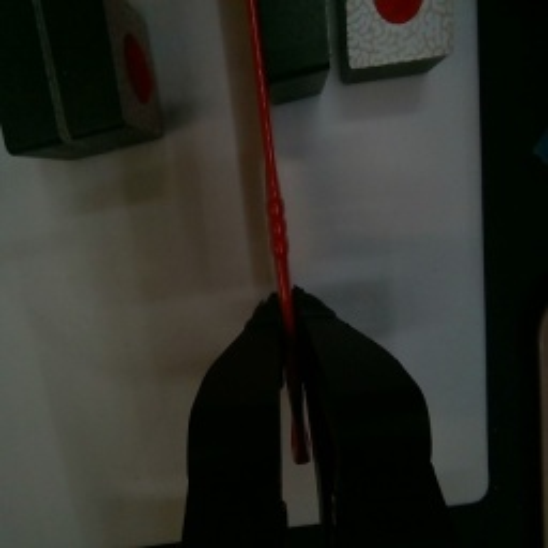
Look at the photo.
Query: how far apart the spot at (191,33) and the spot at (422,39)
[centimeters] Reply in plain English.
Result: As the crow flies, the spot at (191,33) to the spot at (422,39) is 9.1 cm.
Query: Please report the distance between the lens and the spot at (195,105). [centimeters] Reply in plain English.
Result: Relative to the camera, the spot at (195,105) sits at a depth of 14.4 cm.
Query: Judging by depth only, is the spot at (26,416) nearer to the viewer than the spot at (439,43)?
Result: No.
